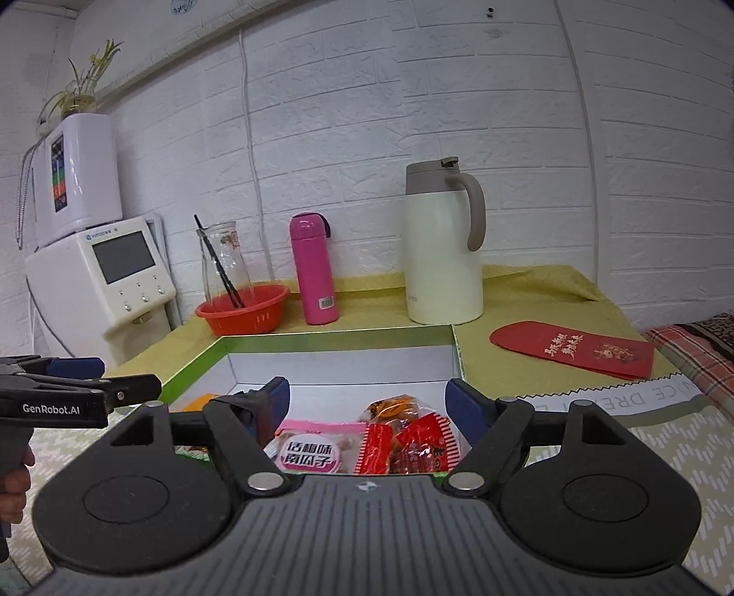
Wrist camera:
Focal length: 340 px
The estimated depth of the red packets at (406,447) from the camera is twenty-one centimetres.
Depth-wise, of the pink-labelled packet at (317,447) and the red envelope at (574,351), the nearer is the pink-labelled packet.
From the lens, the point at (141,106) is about sixty-four centimetres away.
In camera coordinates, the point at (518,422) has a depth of eight centimetres.
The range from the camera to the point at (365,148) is fifty-nine centimetres.
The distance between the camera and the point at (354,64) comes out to fifty-four centimetres.
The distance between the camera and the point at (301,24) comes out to fifty-three centimetres.
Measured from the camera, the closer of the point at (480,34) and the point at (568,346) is the point at (568,346).
